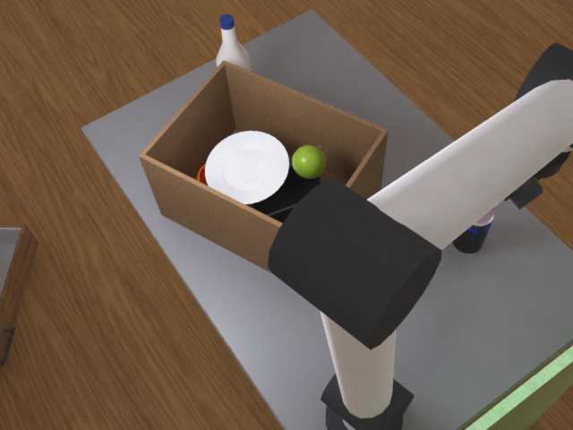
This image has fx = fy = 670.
[request] depth of the plate at (247, 167)
Roughly is fine.
[reply] around 5 ft
[request] For this image, is the spot at (237, 123) less than 10 ft away from the camera? Reply YES or NO.
[reply] YES
[request] How far off is the spot at (329, 165) from whoever took this picture? Roughly is fine.
[reply] around 5 ft
[request] Find the distance between the spot at (358, 384) and the camera. Roughly is fine.
[reply] around 3 ft
